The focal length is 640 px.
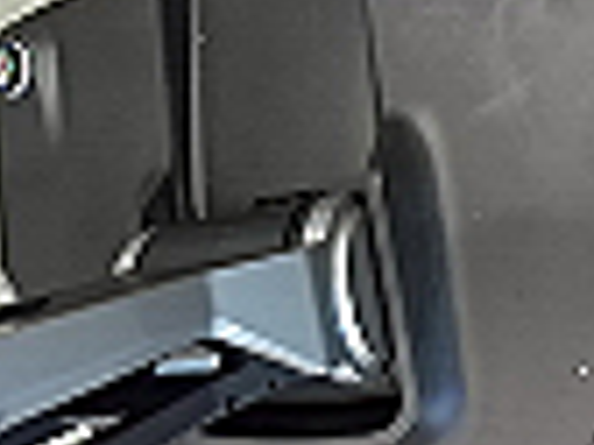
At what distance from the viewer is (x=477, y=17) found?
1.357 feet

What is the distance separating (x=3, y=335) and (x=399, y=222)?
0.251 metres

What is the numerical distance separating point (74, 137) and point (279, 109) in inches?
8.04

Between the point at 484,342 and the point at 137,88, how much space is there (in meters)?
0.366

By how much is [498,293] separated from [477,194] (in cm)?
6.5

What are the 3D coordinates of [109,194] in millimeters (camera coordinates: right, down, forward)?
(-163, -25, 584)

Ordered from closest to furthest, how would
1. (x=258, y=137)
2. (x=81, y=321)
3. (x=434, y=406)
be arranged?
1. (x=81, y=321)
2. (x=434, y=406)
3. (x=258, y=137)

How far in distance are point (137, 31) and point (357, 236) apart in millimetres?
311

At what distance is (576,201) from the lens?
0.376 metres

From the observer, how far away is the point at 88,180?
0.599 m

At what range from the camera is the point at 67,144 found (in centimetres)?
61.5

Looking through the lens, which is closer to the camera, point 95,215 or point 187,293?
point 187,293

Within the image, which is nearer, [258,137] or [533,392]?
[533,392]

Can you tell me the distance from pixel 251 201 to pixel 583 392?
29.6 cm

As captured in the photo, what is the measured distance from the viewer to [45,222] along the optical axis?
0.628m

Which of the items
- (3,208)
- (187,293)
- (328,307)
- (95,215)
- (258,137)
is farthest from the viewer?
(3,208)

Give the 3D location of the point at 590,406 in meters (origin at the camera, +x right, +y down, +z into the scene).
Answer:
(0.175, 0.110, 0.363)

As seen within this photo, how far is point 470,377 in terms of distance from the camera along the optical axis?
0.397 m

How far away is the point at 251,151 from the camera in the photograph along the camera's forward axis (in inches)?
21.40

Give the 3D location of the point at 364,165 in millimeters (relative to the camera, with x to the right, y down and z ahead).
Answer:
(51, -42, 474)

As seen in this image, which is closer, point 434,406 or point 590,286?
point 590,286

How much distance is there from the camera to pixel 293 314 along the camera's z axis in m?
0.346

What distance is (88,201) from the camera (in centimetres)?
59.8
